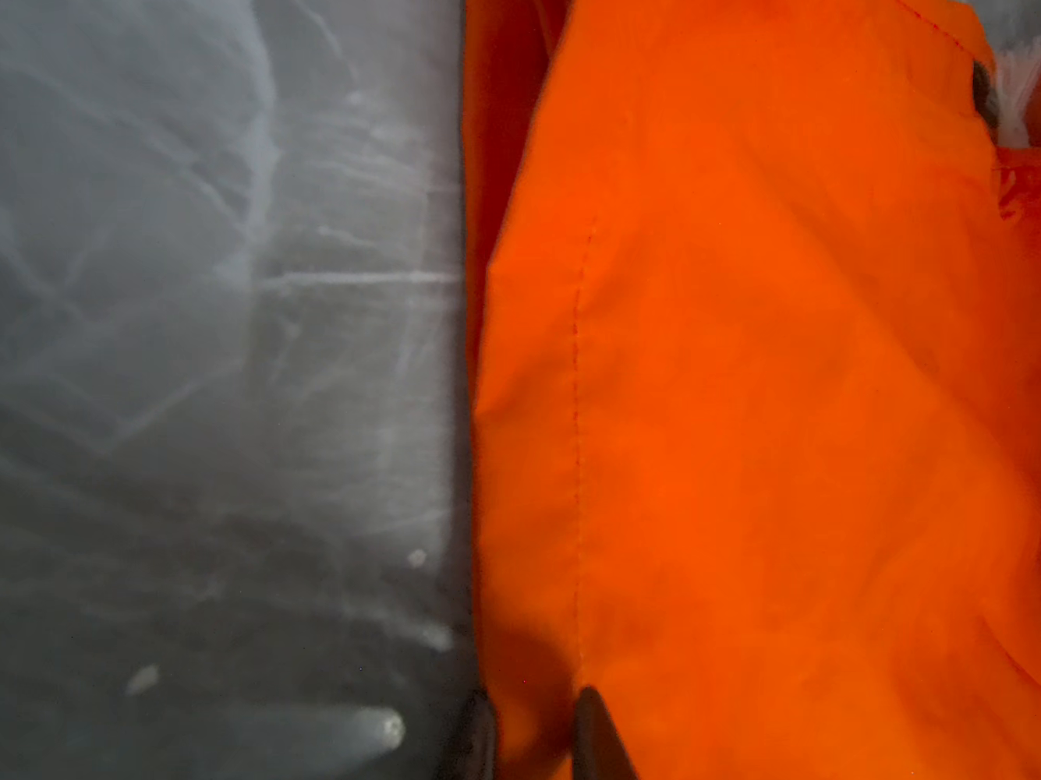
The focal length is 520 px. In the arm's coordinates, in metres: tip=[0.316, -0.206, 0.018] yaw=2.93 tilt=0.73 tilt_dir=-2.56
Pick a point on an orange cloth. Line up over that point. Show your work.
Orange cloth: pixel (896, 385)
Spot straight below the gripper: (532, 722)
Offset right in the image ≈ 0.108 m
Offset up in the image ≈ 0.061 m
Image right, in the arm's axes = (cos(yaw), sin(yaw)) = (cos(2.93), sin(2.93)) = (-0.978, 0.210)
Image up, in the arm's axes = (-sin(yaw), cos(yaw)) = (-0.210, -0.978)
Move = offset right × image right + offset up × image up = 0.108 × (-0.978, 0.210) + 0.061 × (-0.210, -0.978) = (-0.118, -0.037) m
Target = tip + move = (0.316, -0.206) + (-0.118, -0.037) = (0.198, -0.243) m
Length of the move = √((-0.118)² + (-0.037)²) = 0.124 m
Lined up already (within 0.02 m)? 0.124 ≥ 0.02, so no
